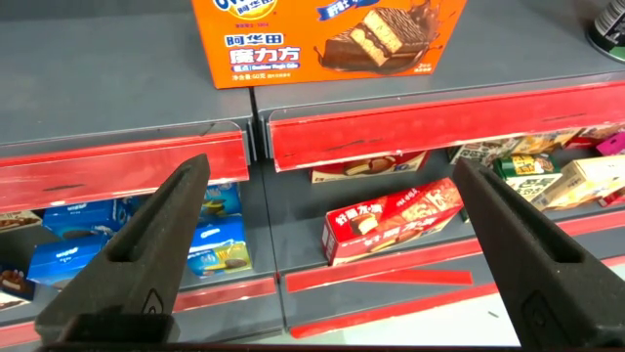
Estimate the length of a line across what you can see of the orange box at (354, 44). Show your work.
Real size ≈ 18.5 cm
Edges: (203, 44), (446, 44)
Size in pixels = 446 - 203 = 243 px
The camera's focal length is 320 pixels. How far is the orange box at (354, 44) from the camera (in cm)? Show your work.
Distance = focal length * real size / size in pixels = 320 * 18.5 / 243 = 24.4 cm
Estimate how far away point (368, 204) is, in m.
0.548
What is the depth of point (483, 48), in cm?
30.1
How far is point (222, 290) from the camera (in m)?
0.573
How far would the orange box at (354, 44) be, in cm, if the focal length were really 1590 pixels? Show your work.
Distance = focal length * real size / size in pixels = 1590 * 18.5 / 243 = 121.0 cm
